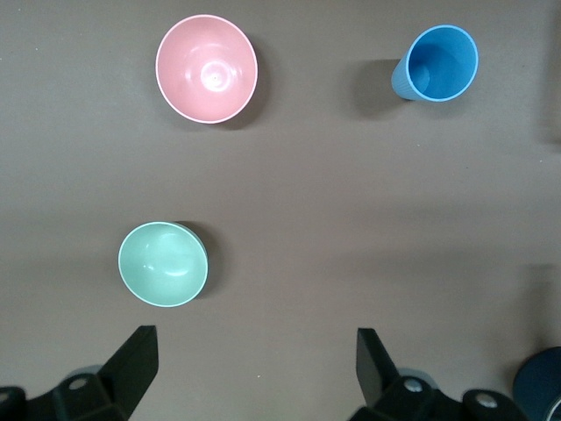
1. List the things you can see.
Pink bowl, mint-green bowl, light-blue cup, part of a dark-blue round object, black gripper fingers
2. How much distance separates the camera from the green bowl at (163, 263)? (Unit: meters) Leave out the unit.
0.556
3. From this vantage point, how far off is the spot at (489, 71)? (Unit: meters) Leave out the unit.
0.485
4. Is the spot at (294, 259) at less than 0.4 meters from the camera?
no
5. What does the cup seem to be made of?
It looks like it is made of smooth plastic.
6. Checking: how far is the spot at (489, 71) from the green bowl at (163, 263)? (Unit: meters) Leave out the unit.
0.576
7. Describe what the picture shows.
A pink bowl, a mint-green bowl and a light-blue cup sit spread out on a plain grey-beige surface, with black gripper parts and part of a dark-blue object at the bottom edge.
